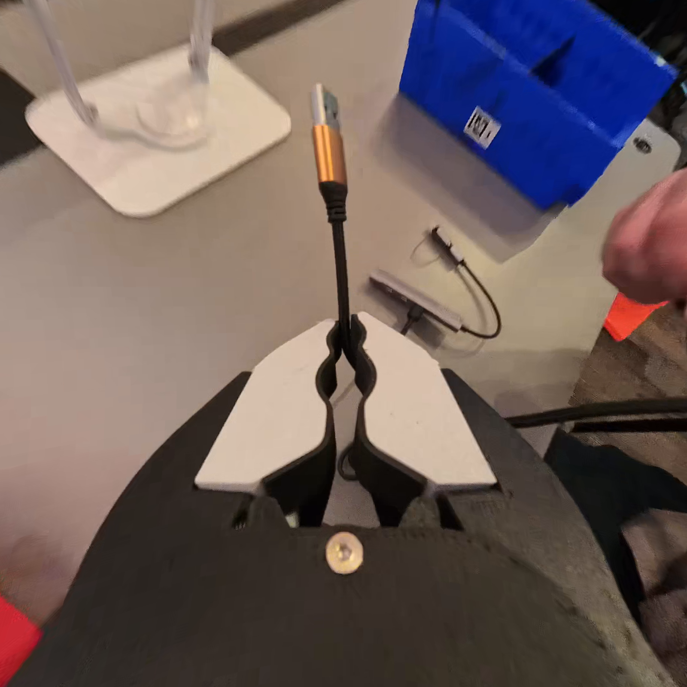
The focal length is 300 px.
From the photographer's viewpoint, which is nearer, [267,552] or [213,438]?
[267,552]

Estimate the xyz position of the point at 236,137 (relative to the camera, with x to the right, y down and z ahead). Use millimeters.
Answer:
(-120, -233, 343)

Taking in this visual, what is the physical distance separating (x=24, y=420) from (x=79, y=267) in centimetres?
13.2

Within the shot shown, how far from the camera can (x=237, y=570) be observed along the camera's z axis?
0.047 m

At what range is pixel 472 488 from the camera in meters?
0.062

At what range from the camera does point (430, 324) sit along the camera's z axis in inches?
12.61

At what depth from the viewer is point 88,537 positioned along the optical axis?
0.215 m

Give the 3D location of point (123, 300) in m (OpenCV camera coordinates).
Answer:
(-0.194, -0.038, 0.269)

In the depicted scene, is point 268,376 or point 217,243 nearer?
point 268,376

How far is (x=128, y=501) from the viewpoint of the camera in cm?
6.1

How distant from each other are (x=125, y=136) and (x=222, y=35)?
212 mm

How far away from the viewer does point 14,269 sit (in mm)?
260

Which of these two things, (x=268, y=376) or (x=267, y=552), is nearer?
(x=267, y=552)

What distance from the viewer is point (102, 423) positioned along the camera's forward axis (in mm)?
238

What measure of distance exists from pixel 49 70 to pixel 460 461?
53.4cm

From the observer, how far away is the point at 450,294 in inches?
13.28

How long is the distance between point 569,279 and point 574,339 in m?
0.081

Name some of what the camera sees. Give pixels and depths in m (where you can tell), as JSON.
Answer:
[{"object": "black cable", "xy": [342, 264]}, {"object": "table", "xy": [142, 295], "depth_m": 0.274}, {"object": "copper-orange plug sleeve", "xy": [329, 154], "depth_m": 0.101}, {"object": "blue bin", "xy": [523, 101], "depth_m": 0.332}]
